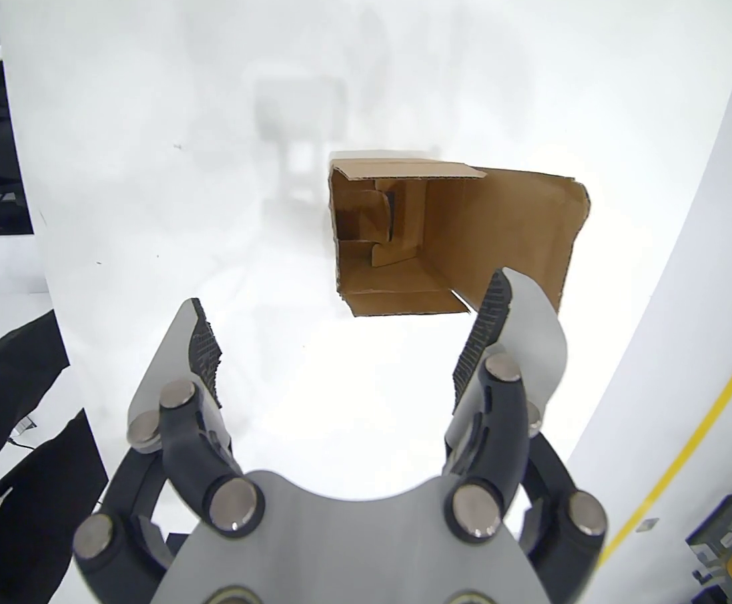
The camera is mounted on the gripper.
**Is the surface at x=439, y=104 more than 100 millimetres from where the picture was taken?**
Yes

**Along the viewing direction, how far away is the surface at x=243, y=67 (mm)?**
219

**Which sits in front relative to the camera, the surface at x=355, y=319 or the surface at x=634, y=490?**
surface at x=355, y=319

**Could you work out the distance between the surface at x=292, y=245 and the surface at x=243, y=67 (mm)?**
137

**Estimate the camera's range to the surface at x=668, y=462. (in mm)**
1508

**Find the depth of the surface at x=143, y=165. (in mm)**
240

